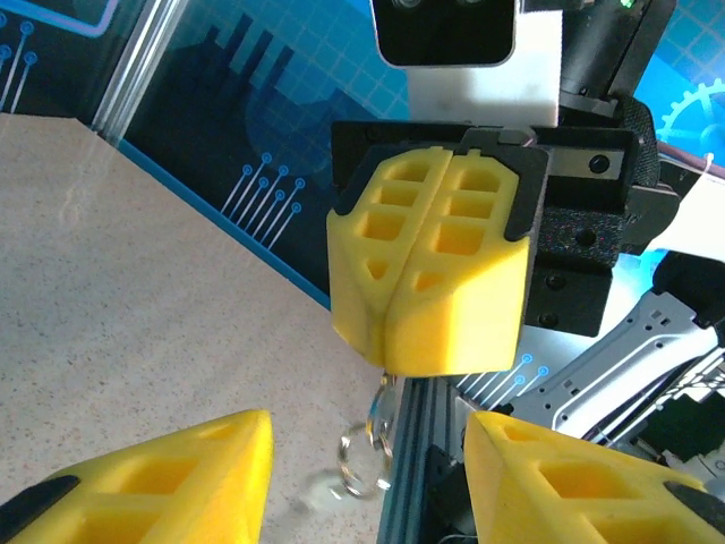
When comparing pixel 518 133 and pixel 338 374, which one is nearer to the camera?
pixel 518 133

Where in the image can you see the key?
[387, 383]

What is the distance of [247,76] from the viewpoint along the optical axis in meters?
0.74

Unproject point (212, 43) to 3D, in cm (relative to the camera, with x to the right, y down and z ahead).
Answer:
(-25.1, -38.1, 73.2)

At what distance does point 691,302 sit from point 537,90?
37.1 cm

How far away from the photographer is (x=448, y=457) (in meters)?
0.59

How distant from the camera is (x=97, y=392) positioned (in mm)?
367

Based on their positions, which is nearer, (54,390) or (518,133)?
(518,133)

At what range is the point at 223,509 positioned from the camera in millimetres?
66

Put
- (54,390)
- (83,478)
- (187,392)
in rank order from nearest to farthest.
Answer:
1. (83,478)
2. (54,390)
3. (187,392)

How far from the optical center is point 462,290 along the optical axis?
0.09 meters

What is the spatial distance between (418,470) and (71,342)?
0.41m

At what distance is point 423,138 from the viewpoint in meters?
0.14

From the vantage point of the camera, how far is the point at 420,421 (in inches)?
25.34

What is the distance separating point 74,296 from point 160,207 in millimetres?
270

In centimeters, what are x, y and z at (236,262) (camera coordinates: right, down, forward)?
(-19.6, -1.4, 68.3)

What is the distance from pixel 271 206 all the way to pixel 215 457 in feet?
2.44

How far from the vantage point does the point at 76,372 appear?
371 millimetres
